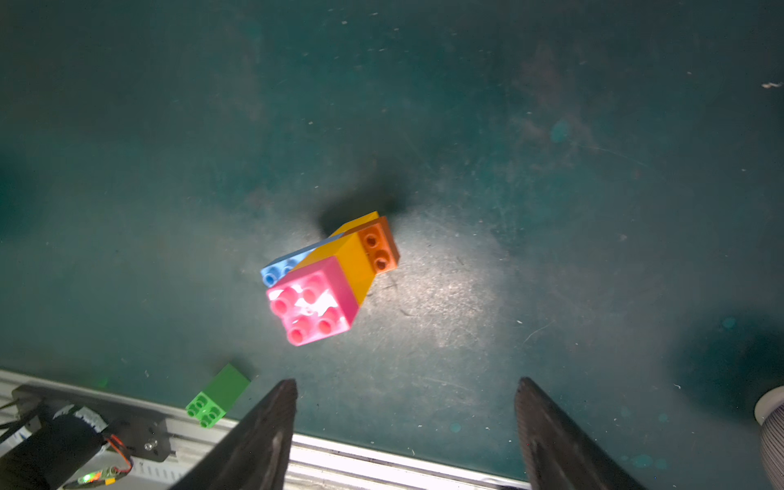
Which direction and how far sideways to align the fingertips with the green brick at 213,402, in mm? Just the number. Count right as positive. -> -184
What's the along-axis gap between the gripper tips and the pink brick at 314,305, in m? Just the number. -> 0.043
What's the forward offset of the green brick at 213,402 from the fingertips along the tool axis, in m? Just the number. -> 0.112
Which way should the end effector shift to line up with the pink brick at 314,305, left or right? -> left
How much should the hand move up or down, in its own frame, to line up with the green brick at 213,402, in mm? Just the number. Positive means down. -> 167
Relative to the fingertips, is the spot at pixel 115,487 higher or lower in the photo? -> lower
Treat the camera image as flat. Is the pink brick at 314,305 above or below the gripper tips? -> above
